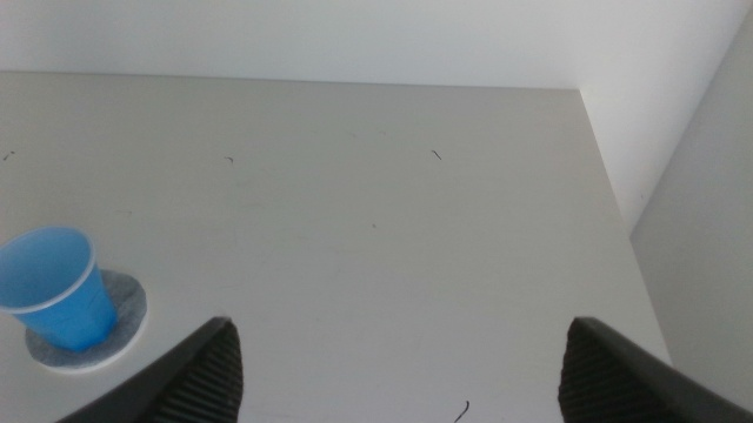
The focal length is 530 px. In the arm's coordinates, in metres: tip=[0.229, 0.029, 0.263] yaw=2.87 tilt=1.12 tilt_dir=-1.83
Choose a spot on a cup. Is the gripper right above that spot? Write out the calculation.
Cup: pixel (53, 286)
Going straight down, the gripper lands: below the image
Offset right in the image ≈ -0.236 m
Offset up in the image ≈ 0.158 m
Image right, in the arm's axes = (cos(yaw), sin(yaw)) = (cos(2.87), sin(2.87)) = (-0.963, 0.268)
Image up, in the arm's axes = (-sin(yaw), cos(yaw)) = (-0.268, -0.963)
Move = offset right × image right + offset up × image up = -0.236 × (-0.963, 0.268) + 0.158 × (-0.268, -0.963) = (0.185, -0.215) m
Target = tip + move = (0.229, 0.029) + (0.185, -0.215) = (0.414, -0.186) m
Distance to move = √(0.185² + (-0.215)²) = 0.284 m
Lined up (within 0.02 m)? 0.284 ≥ 0.02, so no
